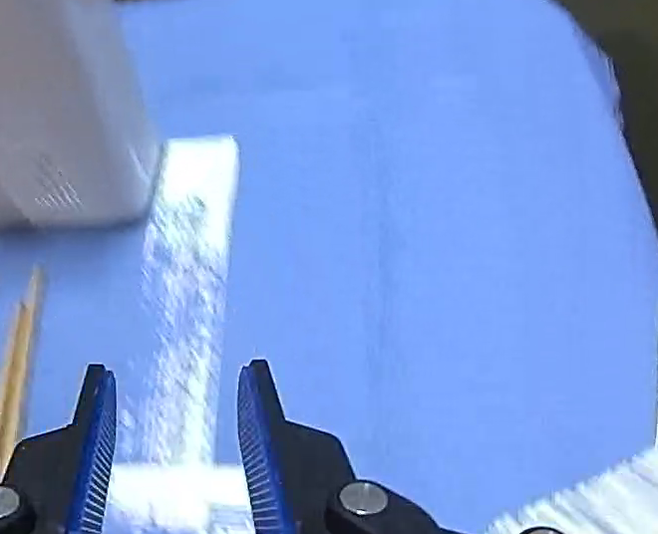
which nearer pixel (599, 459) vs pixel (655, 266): Pixel (599, 459).
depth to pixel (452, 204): 0.287 m.
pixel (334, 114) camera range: 0.328 m.
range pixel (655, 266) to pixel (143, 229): 0.248 m.
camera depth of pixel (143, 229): 0.289 m.
